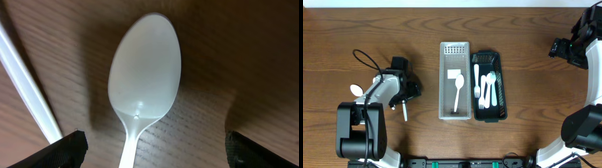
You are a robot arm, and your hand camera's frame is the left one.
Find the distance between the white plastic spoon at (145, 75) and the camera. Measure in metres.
about 0.089 m
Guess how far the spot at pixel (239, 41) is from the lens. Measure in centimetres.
about 7.9 cm
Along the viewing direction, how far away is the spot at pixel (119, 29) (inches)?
about 3.2 in
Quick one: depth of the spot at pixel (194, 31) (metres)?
about 0.079 m
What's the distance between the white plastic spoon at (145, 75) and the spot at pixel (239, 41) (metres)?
about 0.051 m
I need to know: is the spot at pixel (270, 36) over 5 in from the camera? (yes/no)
no
